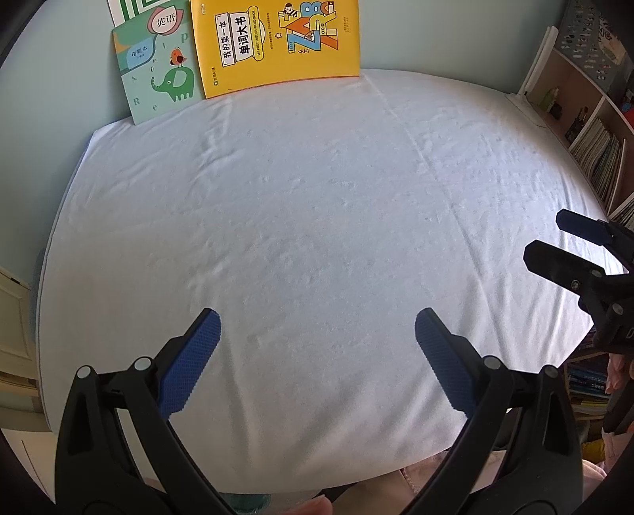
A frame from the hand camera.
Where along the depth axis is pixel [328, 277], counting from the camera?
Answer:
Pixel [328, 277] sits about 23.4 centimetres away.
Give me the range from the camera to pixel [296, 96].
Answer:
Maybe 36.6 centimetres.
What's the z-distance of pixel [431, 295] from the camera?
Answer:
Pixel [431, 295] sits about 22.6 centimetres away.
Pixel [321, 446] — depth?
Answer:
Its depth is about 16.1 centimetres.
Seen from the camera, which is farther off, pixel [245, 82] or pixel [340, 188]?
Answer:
Pixel [245, 82], I'd say.
